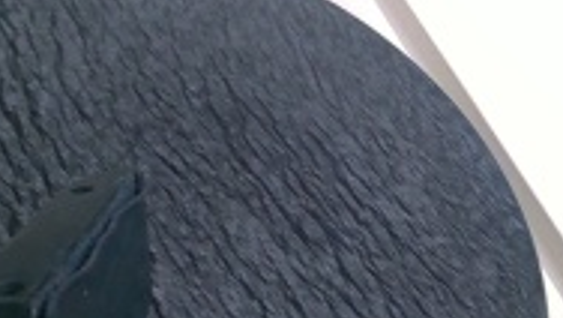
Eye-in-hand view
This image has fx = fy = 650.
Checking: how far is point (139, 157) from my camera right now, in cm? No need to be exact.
Depth: 19 cm.
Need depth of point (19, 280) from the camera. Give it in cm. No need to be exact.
7 cm, roughly.
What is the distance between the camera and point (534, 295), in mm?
212 mm.
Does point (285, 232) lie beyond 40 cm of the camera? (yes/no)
No
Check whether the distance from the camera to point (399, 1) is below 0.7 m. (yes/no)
Yes
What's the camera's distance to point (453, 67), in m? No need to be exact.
It's 0.29 m away.
